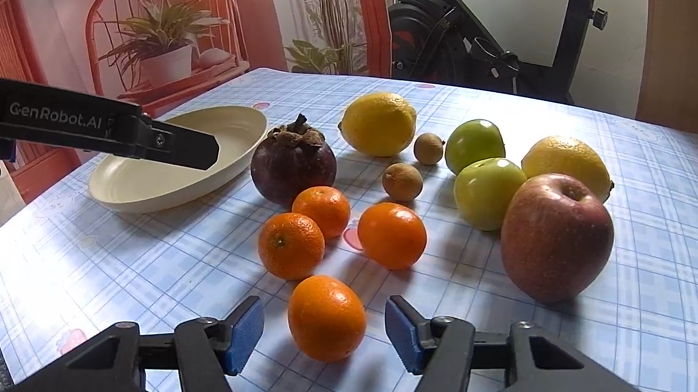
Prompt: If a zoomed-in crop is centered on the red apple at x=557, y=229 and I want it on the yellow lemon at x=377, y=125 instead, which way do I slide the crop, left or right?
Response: left

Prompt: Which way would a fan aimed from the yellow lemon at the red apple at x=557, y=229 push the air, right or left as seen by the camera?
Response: right

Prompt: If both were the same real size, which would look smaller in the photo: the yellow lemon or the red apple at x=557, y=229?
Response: the yellow lemon

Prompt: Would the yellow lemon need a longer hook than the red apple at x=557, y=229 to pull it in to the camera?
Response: yes

